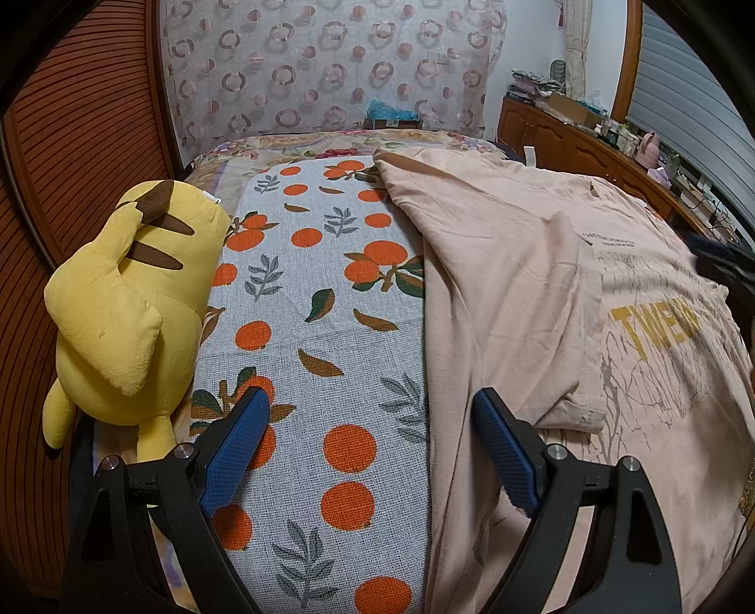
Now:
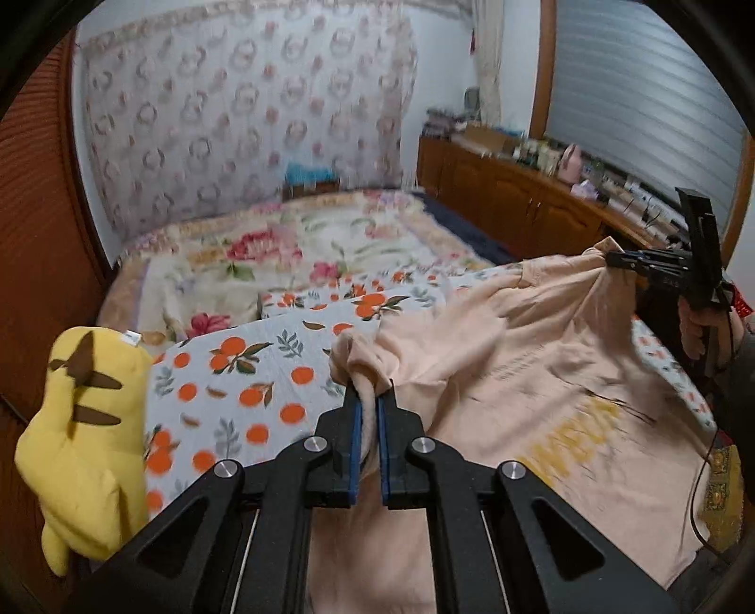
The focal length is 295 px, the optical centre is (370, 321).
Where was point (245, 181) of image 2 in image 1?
[326, 111]
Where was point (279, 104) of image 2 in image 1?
[367, 44]
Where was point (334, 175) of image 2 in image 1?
[418, 117]
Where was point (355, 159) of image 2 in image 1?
[439, 106]
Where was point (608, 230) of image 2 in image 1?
[678, 218]
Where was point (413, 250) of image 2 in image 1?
hidden
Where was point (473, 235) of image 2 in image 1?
hidden
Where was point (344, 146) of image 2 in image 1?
[429, 92]
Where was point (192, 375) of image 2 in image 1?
[306, 179]
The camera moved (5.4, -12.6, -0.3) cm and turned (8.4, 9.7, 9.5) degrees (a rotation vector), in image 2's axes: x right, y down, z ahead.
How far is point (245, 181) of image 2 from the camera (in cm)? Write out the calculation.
Match in image 1: (326, 111)
Lens distortion: too large to triangulate
Estimated depth: about 154.7 cm
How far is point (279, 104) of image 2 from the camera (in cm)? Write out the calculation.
Match in image 1: (367, 44)
Lens distortion: too large to triangulate
Estimated depth: about 132.8 cm
